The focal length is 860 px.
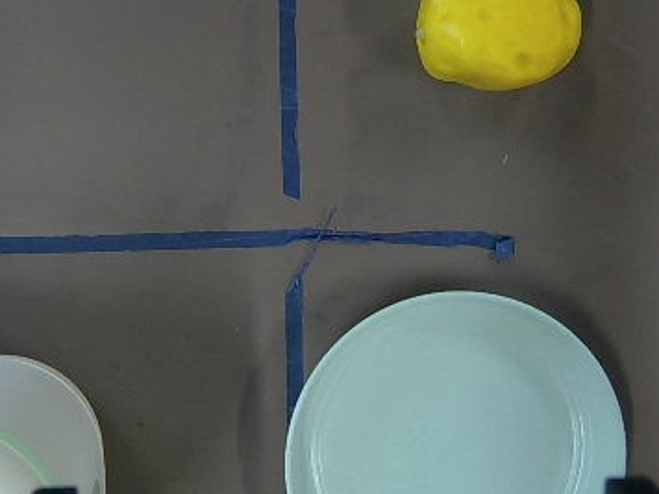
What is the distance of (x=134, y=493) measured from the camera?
0.52 meters

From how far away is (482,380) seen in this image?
20.44 inches

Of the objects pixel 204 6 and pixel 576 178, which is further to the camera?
pixel 576 178

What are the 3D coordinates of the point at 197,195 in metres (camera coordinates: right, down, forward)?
(-0.078, -0.030, 0.498)

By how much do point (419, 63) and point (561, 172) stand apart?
0.11 m

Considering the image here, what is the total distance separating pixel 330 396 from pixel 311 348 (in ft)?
0.10

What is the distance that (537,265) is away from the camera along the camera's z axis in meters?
0.53

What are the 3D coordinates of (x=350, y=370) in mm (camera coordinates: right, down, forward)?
(12, 72, 504)

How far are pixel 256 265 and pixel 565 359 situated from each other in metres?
0.19

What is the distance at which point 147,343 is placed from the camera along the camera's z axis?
19.90 inches

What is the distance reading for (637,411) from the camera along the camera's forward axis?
542 millimetres

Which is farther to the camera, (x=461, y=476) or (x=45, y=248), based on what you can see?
(x=461, y=476)

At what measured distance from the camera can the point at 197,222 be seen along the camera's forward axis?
500mm

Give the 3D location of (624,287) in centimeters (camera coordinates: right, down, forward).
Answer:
(17.8, 2.4, 53.2)

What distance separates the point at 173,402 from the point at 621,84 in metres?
0.33

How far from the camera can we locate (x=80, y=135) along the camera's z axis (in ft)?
1.60

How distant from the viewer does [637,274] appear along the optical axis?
0.53 metres

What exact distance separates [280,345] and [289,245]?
0.197ft

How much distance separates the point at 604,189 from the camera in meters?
0.52

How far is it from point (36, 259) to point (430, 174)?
0.24 m
